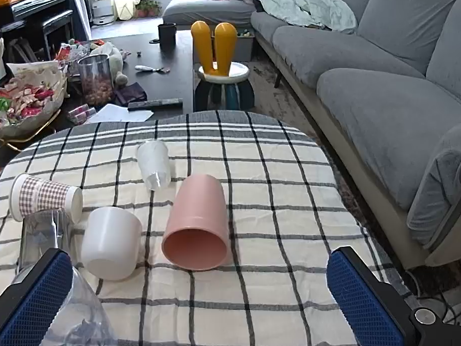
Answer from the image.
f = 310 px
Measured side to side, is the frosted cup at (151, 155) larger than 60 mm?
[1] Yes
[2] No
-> 2
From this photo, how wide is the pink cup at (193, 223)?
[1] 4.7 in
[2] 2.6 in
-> 2
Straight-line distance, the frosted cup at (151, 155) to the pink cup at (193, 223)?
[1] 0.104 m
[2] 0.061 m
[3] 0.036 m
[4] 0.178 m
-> 4
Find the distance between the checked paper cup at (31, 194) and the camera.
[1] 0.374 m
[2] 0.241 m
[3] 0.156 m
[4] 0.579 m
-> 1
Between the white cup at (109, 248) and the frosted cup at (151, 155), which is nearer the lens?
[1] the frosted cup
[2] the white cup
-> 2
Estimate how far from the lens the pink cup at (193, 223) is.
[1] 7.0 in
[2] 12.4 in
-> 2
